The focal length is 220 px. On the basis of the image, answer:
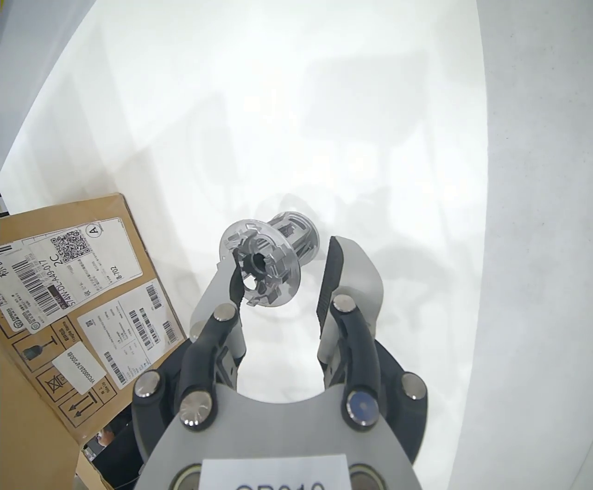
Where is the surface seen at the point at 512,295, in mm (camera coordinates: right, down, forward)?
(133, 29, 127)

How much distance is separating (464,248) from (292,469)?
5.52 inches

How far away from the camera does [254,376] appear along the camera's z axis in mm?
282

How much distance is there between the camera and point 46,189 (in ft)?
1.215

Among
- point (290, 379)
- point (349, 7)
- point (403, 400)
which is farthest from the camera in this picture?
point (290, 379)

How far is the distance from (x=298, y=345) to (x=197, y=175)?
18.9cm

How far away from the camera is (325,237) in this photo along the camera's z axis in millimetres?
170

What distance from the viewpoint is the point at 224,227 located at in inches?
8.33

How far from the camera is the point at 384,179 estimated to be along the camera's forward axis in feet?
0.448

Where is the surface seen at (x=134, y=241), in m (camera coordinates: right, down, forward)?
(-0.191, -0.006, 0.272)

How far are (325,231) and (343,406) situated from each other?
0.121m

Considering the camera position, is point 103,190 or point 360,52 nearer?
point 360,52

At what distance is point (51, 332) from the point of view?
0.197 meters

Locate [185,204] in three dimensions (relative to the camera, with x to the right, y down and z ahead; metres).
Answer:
(-0.106, -0.042, 0.224)

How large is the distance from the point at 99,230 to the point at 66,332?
0.107m

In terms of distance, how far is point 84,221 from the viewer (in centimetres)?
22.9

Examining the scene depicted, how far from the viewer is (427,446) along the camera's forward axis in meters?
0.193

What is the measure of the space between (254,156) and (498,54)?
0.151 metres

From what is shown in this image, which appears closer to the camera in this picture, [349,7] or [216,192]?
[349,7]

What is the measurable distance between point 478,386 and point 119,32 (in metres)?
0.418

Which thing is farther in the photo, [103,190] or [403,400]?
[103,190]

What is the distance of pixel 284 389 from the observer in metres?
0.263

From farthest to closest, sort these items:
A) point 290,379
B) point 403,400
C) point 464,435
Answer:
point 290,379 → point 464,435 → point 403,400
